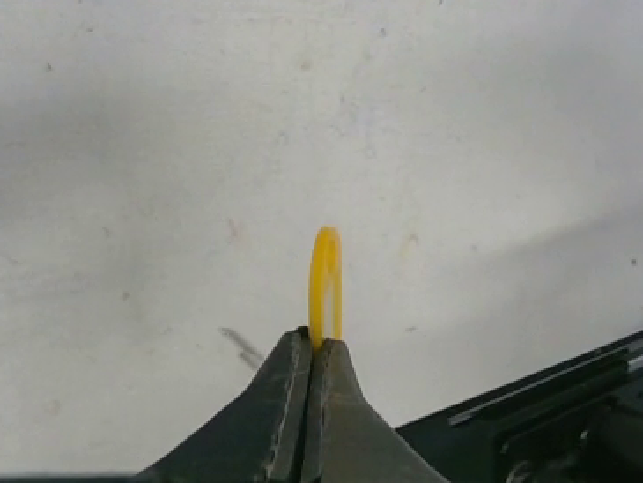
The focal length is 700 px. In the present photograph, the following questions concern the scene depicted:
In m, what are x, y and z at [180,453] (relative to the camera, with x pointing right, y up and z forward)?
(-0.018, -0.027, 0.086)

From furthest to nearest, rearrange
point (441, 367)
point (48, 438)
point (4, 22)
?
point (441, 367)
point (48, 438)
point (4, 22)

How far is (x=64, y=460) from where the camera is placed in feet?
0.91

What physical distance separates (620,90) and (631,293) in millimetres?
145

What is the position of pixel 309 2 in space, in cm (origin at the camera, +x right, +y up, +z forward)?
(-0.5, 10.0, 29.4)

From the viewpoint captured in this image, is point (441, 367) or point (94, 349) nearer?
point (94, 349)

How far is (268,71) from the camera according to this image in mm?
290

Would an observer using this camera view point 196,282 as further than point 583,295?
No

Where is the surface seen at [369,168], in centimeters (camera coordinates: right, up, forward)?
(2.3, 3.4, 33.0)

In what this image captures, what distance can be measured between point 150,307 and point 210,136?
2.89 inches

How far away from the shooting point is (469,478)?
0.42 meters

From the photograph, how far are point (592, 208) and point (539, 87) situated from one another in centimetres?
9.6

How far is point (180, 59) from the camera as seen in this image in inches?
10.58

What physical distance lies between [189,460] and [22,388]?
8.10 inches

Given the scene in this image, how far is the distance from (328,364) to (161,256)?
172 mm

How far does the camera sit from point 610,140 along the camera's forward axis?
1.401 feet

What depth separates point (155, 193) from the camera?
275 mm

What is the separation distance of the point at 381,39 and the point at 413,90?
3.0 cm

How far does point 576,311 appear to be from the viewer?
1.466ft

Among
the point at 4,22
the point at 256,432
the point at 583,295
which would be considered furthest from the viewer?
the point at 583,295

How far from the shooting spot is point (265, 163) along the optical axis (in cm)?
29.8

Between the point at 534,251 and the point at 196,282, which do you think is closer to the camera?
the point at 196,282

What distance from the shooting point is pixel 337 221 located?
12.82 inches
